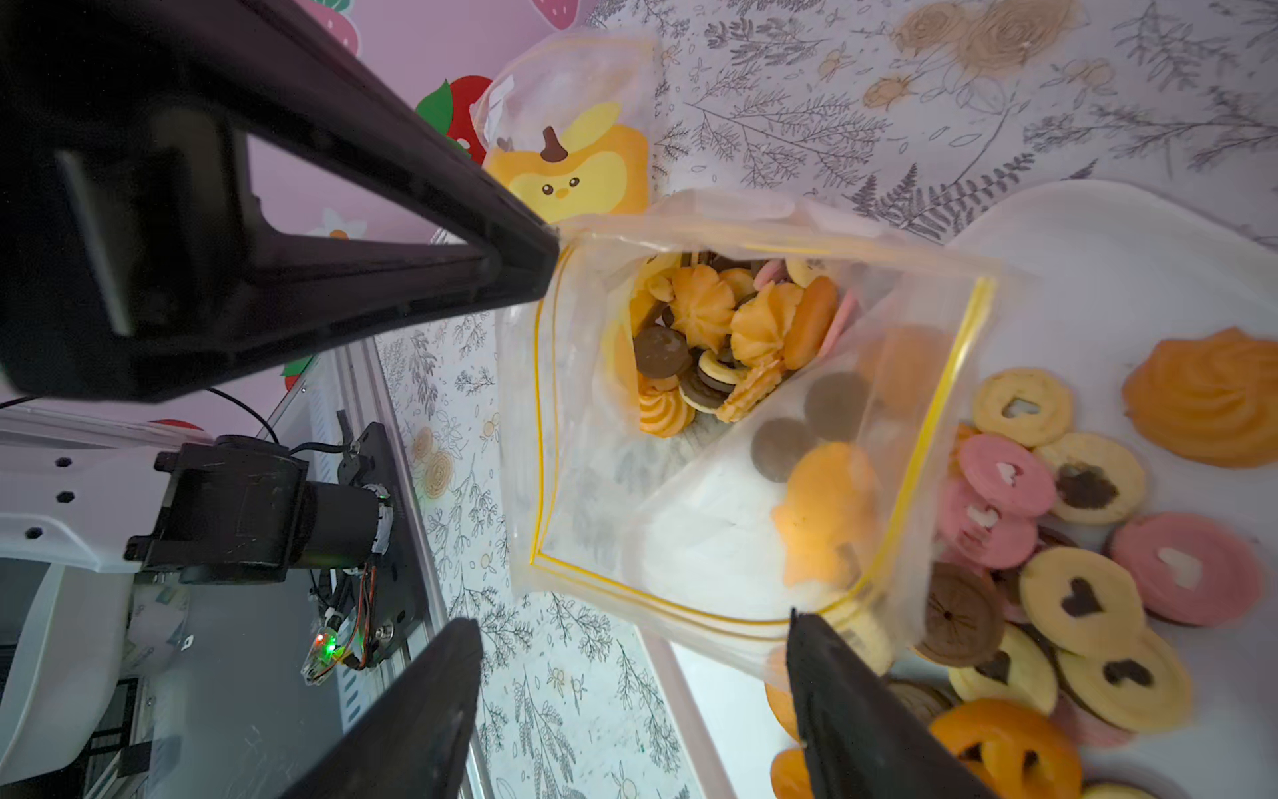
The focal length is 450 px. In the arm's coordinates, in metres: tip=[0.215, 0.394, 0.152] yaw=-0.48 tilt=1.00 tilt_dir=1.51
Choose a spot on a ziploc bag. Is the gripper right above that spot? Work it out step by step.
Ziploc bag: at (649, 525)
Going straight down, the gripper lands at: (792, 626)
Offset right in the image ≈ -0.071 m
Offset up in the image ≈ 0.045 m
Image right, in the arm's axes = (cos(yaw), sin(yaw)) = (cos(-0.48), sin(-0.48)) = (0.887, -0.462)
Image up, in the arm's axes = (-sin(yaw), cos(yaw)) = (0.462, 0.887)
Move = offset right × image right + offset up × image up = -0.071 × (0.887, -0.462) + 0.045 × (0.462, 0.887) = (-0.042, 0.073) m
Target = tip + move = (0.215, 0.394) + (-0.042, 0.073) = (0.173, 0.467) m
Length of the move = √((-0.042)² + 0.073²) = 0.084 m
Lined up (within 0.02 m)? 0.084 ≥ 0.02, so no
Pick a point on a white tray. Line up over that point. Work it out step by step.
White tray: at (1142, 273)
Going straight down, the gripper lands at: (792, 626)
Offset right in the image ≈ 0.145 m
Offset up in the image ≈ 0.115 m
Image right, in the arm's axes = (cos(yaw), sin(yaw)) = (cos(-0.48), sin(-0.48)) = (0.887, -0.462)
Image up, in the arm's axes = (-sin(yaw), cos(yaw)) = (0.462, 0.887)
Move = offset right × image right + offset up × image up = 0.145 × (0.887, -0.462) + 0.115 × (0.462, 0.887) = (0.182, 0.035) m
Target = tip + move = (0.215, 0.394) + (0.182, 0.035) = (0.397, 0.429) m
Length of the move = √(0.182² + 0.035²) = 0.185 m
Lined up already (within 0.02 m)? 0.185 ≥ 0.02, so no
